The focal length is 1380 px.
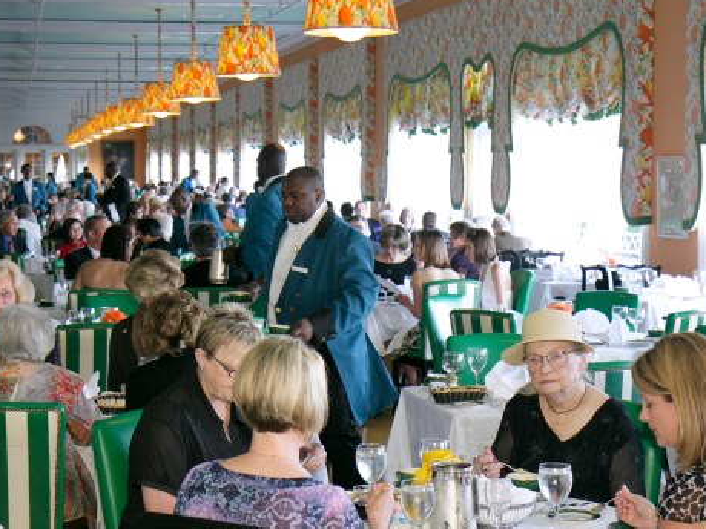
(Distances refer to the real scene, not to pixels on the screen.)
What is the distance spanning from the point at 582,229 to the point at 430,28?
4.21 meters

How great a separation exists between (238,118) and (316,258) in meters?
21.6

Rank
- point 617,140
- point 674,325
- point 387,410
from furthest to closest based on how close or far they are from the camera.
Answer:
point 617,140 → point 387,410 → point 674,325

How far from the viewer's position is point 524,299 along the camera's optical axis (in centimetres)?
980

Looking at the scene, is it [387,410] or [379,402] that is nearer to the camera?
[379,402]

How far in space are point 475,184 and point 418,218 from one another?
2.28 m

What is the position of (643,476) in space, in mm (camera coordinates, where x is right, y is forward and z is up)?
(846, 4056, -616)

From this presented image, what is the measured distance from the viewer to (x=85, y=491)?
4.73 metres

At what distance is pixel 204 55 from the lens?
2512cm

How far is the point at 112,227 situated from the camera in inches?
332

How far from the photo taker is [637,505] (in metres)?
3.41

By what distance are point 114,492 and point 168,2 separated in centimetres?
1399

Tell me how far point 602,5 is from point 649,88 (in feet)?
3.47

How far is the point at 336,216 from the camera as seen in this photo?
5.92m

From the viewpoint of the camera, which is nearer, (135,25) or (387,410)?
(387,410)

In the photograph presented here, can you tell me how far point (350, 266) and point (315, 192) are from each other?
0.35 m

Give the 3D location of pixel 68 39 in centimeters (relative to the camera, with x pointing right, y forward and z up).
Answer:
(-481, 2306, 382)

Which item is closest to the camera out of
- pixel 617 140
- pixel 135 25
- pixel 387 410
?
pixel 387 410

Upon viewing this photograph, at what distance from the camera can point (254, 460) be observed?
2.79 m

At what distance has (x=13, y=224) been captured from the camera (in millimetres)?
13064

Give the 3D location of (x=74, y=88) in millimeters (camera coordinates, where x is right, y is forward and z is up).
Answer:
(-7255, 35541, 4597)

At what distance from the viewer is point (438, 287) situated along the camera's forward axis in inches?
343

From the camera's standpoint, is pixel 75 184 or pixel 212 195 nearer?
pixel 212 195
